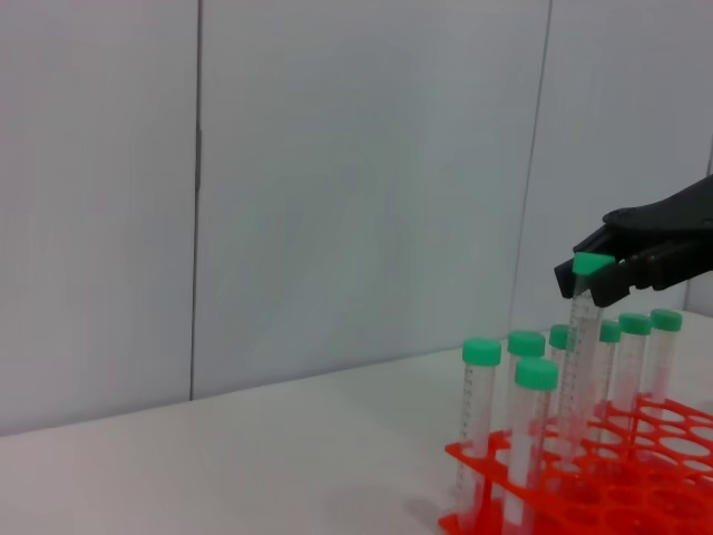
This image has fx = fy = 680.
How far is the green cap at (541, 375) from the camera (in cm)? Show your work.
Physical span ≈ 2.0 cm
Edge pixels: (516, 372), (557, 377)
Apparent span = √((557 − 516)² + (377 − 372)²) = 41 px
Depth = focal length × physical span ÷ apparent span = 680 × 2.0 ÷ 41 = 33.2 cm
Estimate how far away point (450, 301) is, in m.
0.722
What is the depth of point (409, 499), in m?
0.434
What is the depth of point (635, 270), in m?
0.355
